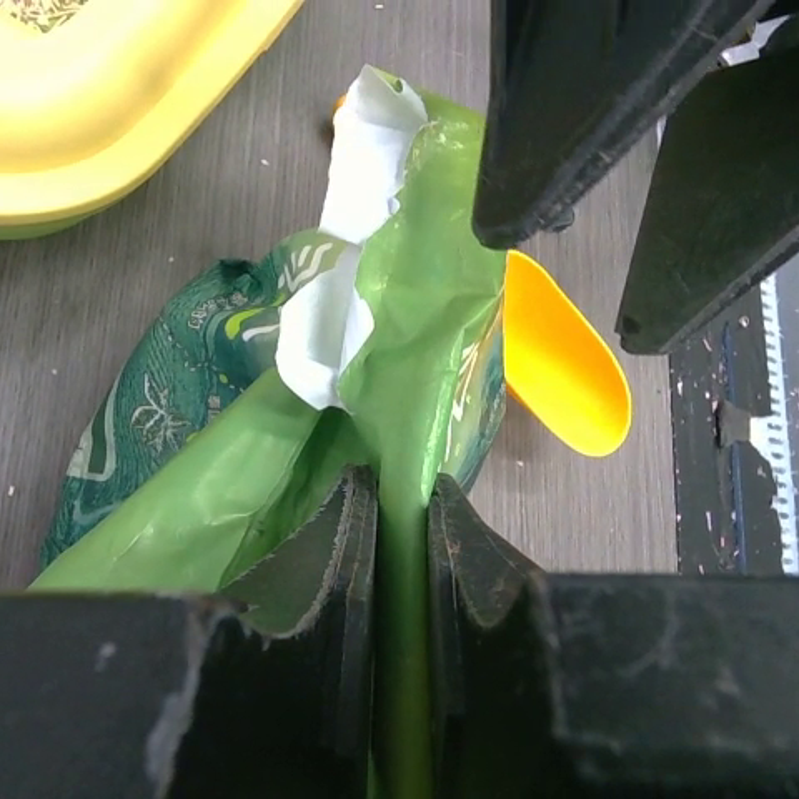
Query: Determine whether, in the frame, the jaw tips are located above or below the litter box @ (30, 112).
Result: The jaw tips appear below the litter box @ (30, 112) in the frame.
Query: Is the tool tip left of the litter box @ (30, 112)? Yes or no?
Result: No
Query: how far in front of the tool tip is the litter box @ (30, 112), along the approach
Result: That'd be 10.0 centimetres.
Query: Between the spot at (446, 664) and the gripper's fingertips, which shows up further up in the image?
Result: In the image, the gripper's fingertips appear further up.
